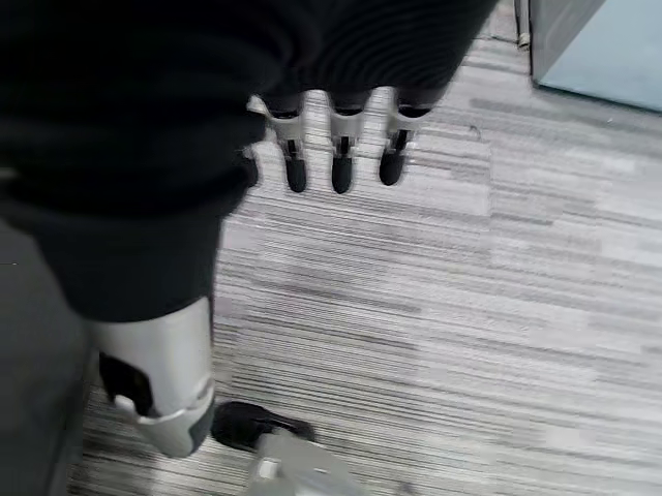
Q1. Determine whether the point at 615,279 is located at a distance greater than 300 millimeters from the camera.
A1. yes

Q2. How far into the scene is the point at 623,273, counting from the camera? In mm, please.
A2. 660

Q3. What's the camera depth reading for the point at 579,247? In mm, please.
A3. 675

